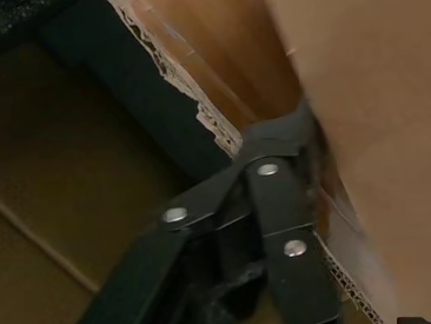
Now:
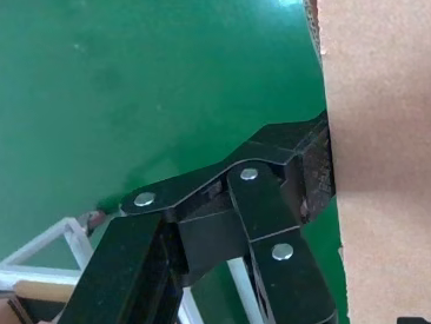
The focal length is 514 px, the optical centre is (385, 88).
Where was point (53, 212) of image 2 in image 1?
out of view
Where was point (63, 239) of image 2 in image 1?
out of view
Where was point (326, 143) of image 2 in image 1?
on the gripper
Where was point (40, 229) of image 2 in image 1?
out of view
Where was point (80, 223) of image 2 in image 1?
out of view
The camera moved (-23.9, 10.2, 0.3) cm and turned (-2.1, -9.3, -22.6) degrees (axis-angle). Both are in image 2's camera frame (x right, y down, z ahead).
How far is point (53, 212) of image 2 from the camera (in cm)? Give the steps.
Same point in image 1: out of view, so can't triangulate
Depth ≈ 207.1 cm
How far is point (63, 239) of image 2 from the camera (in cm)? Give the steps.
Same point in image 1: out of view, so can't triangulate
Depth ≈ 183.0 cm
